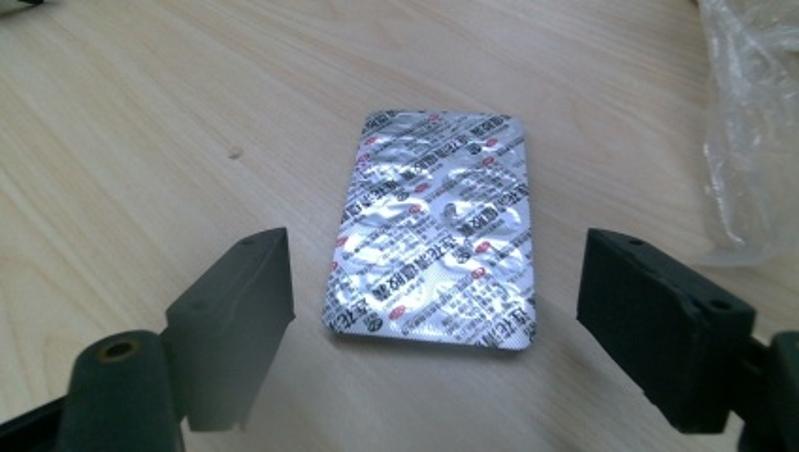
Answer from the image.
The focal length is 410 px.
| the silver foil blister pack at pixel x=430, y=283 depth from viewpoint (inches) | 4.5 |
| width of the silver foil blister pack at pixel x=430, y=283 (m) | 0.057 |
